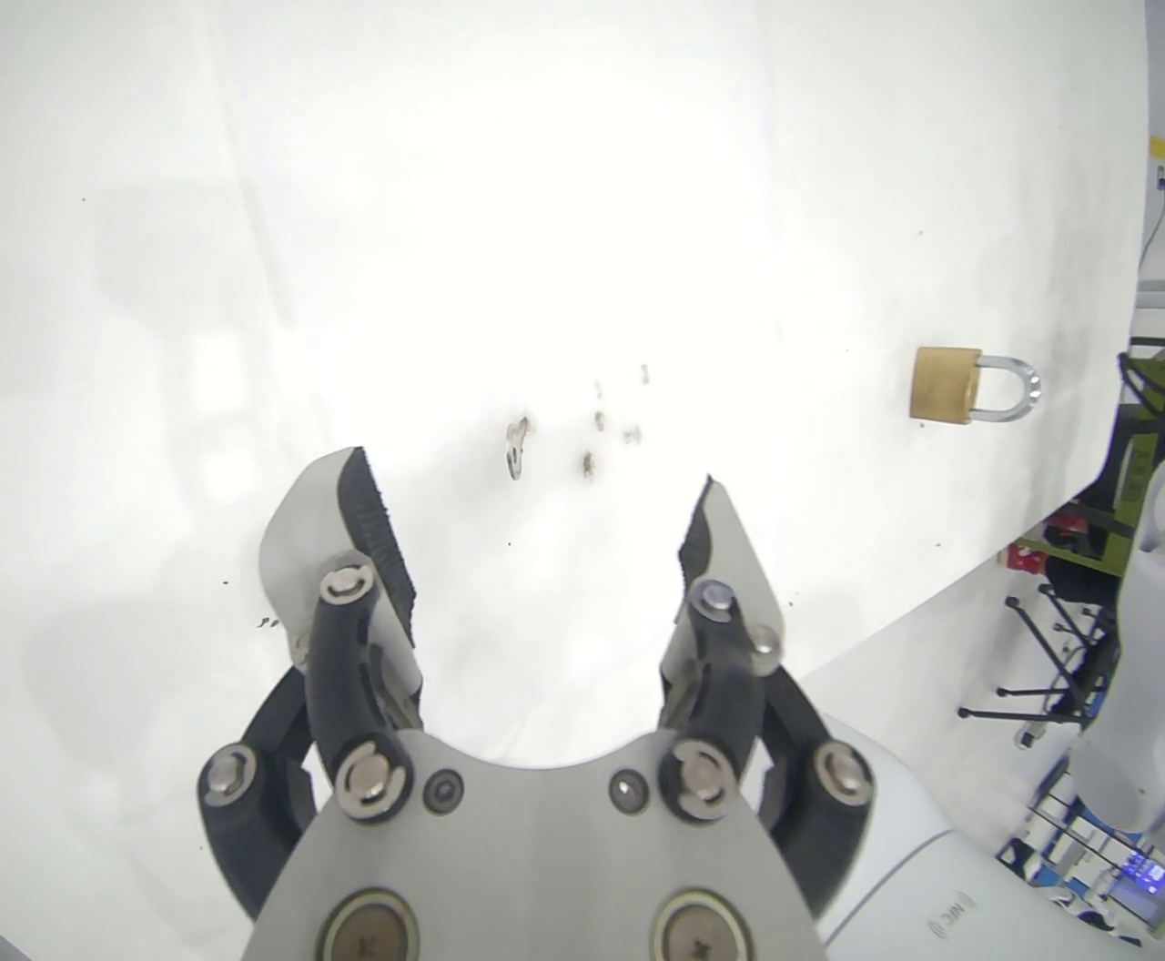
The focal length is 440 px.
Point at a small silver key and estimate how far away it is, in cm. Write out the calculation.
Location: (518, 446)
Opposite edges: (509, 473), (520, 418)
Span in the image = sqrt((520 - 509)^2 + (473 - 418)^2) = 56 px
Physical span ≈ 2.2 cm
Depth = focal length * physical span / span in the image = 440 * 2.2 / 56 = 17.3 cm
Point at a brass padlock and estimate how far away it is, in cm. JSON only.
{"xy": [964, 384], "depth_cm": 24.3}
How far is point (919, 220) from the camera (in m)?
0.234
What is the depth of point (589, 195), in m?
0.159
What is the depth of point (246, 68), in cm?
11.1
